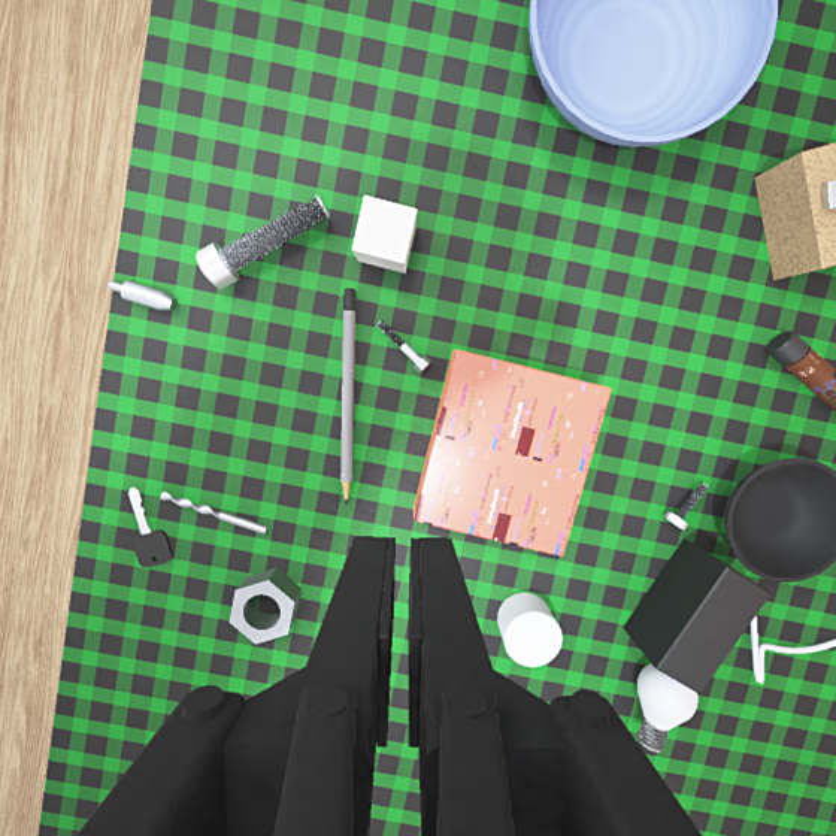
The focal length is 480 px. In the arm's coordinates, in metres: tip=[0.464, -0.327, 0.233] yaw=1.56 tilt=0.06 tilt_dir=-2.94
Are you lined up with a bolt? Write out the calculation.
Bolt: pixel (405, 348)
Spot straight below the gripper: (409, 442)
Offset right in the picture: about -0.004 m
Offset up in the picture: about 0.062 m
Picture right, in the arm's axes = (cos(yaw), sin(yaw)) = (cos(1.56), sin(1.56)) = (0.011, 1.000)
Picture up, in the arm's axes = (-sin(yaw), cos(yaw)) = (-1.000, 0.011)
Move = offset right * picture right + offset up * picture up = -0.004 * (0.011, 1.000) + 0.062 * (-1.000, 0.011) = (-0.062, -0.003) m
Goal = tip + move = (0.464, -0.327) + (-0.062, -0.003) = (0.402, -0.330) m
Length of the move = sqrt((-0.062)^2 + (-0.003)^2) = 0.062 m
Lined up (within 0.02 m)? 0.062 >= 0.02, so no
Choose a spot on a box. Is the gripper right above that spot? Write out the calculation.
Box: pixel (509, 453)
Spot straight below the gripper: (409, 442)
Offset right in the picture: about 0.061 m
Offset up in the picture: about 0.001 m
Picture right, in the arm's axes = (cos(yaw), sin(yaw)) = (cos(1.56), sin(1.56)) = (0.011, 1.000)
Picture up, in the arm's axes = (-sin(yaw), cos(yaw)) = (-1.000, 0.011)
Move = offset right * picture right + offset up * picture up = 0.061 * (0.011, 1.000) + 0.001 * (-1.000, 0.011) = (0.000, 0.061) m
Goal = tip + move = (0.464, -0.327) + (0.000, 0.061) = (0.464, -0.266) m
Length of the move = sqrt(0.000^2 + 0.061^2) = 0.061 m
Lined up (within 0.02 m)? 0.061 >= 0.02, so no
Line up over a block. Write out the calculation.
Block: pixel (384, 233)
Spot straight below the gripper: (409, 442)
Offset right in the picture: about -0.017 m
Offset up in the picture: about 0.126 m
Picture right, in the arm's axes = (cos(yaw), sin(yaw)) = (cos(1.56), sin(1.56)) = (0.011, 1.000)
Picture up, in the arm's axes = (-sin(yaw), cos(yaw)) = (-1.000, 0.011)
Move = offset right * picture right + offset up * picture up = -0.017 * (0.011, 1.000) + 0.126 * (-1.000, 0.011) = (-0.126, -0.016) m
Goal = tip + move = (0.464, -0.327) + (-0.126, -0.016) = (0.338, -0.343) m
Length of the move = sqrt((-0.126)^2 + (-0.016)^2) = 0.127 m
Lined up to begin with (within 0.02 m)? 0.127 >= 0.02, so no
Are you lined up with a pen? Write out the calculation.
Pen: pixel (348, 390)
Spot straight below the gripper: (409, 442)
Offset right in the picture: about -0.039 m
Offset up in the picture: about 0.035 m
Picture right, in the arm's axes = (cos(yaw), sin(yaw)) = (cos(1.56), sin(1.56)) = (0.011, 1.000)
Picture up, in the arm's axes = (-sin(yaw), cos(yaw)) = (-1.000, 0.011)
Move = offset right * picture right + offset up * picture up = -0.039 * (0.011, 1.000) + 0.035 * (-1.000, 0.011) = (-0.035, -0.039) m
Goal = tip + move = (0.464, -0.327) + (-0.035, -0.039) = (0.429, -0.366) m
Length of the move = sqrt((-0.035)^2 + (-0.039)^2) = 0.052 m
Lined up (within 0.02 m)? 0.052 >= 0.02, so no
